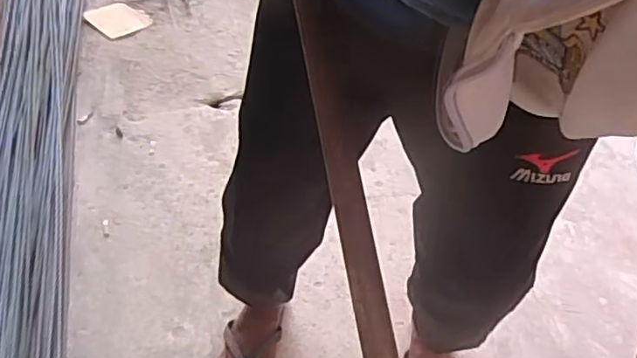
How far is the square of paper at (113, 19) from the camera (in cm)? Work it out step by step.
Edge pixels: (92, 27), (147, 14)
Physical span ~ 16.5 cm
Span in the image = sqrt((147 - 92)**2 + (27 - 14)**2) = 57 px
Focal length ~ 600 px
Depth = focal length * physical span / span in the image = 600 * 16.5 / 57 = 173.7 cm
